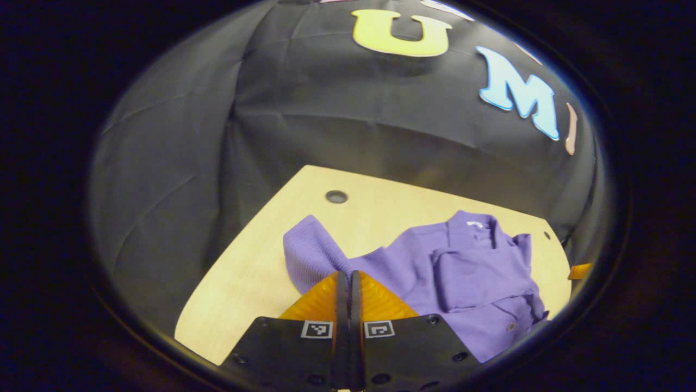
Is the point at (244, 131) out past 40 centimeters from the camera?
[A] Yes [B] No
A
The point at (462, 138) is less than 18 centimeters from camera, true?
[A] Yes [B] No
B
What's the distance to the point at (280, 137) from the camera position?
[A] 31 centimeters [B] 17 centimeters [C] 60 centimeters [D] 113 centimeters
C
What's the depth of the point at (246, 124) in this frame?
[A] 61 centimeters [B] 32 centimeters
A
